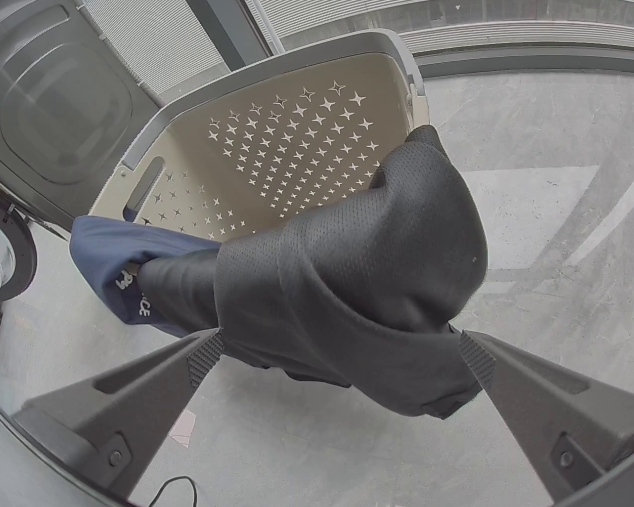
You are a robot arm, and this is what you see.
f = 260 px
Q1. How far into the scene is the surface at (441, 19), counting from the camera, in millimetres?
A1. 509 mm

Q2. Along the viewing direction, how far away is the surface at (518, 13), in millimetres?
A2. 405 mm

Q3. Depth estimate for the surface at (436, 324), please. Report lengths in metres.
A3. 0.131 m

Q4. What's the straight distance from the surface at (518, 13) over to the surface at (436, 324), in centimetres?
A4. 93.1 cm

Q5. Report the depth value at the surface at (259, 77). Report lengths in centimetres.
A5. 26.9 cm

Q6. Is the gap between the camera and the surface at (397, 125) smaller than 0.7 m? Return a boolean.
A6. True

